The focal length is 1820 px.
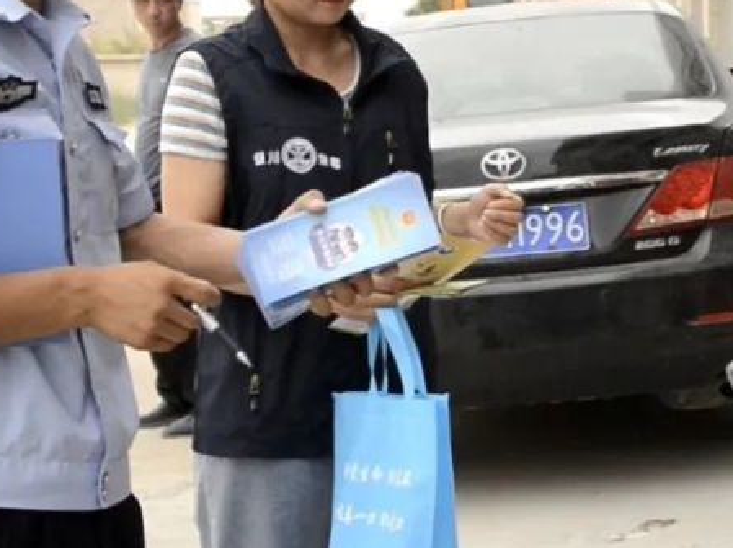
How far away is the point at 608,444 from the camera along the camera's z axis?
7188mm

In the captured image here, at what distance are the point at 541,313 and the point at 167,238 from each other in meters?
3.31

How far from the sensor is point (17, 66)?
7.88 feet

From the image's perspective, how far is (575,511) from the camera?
6.21 metres

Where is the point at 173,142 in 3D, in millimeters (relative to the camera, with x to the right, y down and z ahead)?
(-336, -229, 3181)

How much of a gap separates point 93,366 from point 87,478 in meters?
0.15

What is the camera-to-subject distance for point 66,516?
2.40 m

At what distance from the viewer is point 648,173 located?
604 cm

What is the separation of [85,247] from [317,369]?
2.36ft

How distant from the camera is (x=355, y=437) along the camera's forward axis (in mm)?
3018

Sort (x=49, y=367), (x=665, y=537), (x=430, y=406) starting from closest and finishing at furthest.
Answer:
(x=49, y=367)
(x=430, y=406)
(x=665, y=537)

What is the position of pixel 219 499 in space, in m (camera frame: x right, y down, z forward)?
(-0.25, 0.39, 3.18)

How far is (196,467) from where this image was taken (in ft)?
10.9

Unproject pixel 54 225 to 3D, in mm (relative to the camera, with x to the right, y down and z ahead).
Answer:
(-396, -62, 2334)

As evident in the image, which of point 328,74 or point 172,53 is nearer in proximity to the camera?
point 328,74

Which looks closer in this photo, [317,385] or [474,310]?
[317,385]

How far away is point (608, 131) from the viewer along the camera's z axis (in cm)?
602

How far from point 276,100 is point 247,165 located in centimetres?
13

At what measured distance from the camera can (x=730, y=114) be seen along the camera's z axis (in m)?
6.28

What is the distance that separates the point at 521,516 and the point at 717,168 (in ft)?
4.42

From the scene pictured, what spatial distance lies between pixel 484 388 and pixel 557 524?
1.68 ft

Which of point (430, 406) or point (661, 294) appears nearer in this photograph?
point (430, 406)

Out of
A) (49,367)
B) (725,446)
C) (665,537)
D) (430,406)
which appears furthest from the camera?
(725,446)
